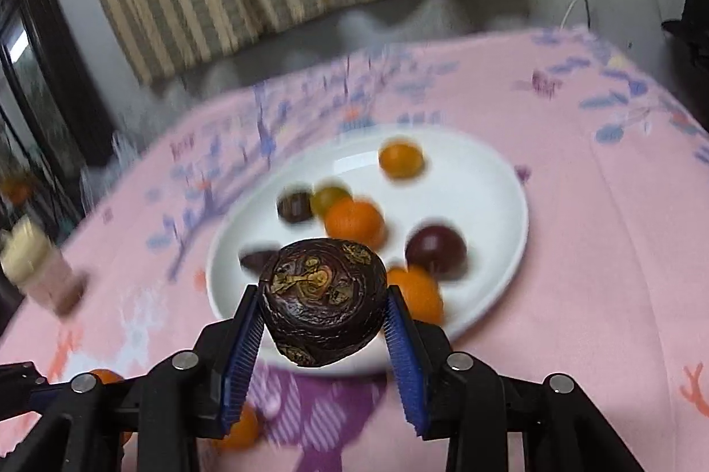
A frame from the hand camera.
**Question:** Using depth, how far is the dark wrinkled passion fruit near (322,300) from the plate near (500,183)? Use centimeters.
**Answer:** They're about 20.3 centimeters apart.

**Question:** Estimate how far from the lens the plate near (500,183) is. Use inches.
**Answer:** 9.8 inches or so.

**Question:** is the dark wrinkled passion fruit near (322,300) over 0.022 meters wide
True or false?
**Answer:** true

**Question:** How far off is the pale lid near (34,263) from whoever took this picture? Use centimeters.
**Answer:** Close to 32.3 centimeters.

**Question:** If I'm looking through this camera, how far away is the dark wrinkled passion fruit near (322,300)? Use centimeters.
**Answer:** It's roughly 10.6 centimeters from the lens.

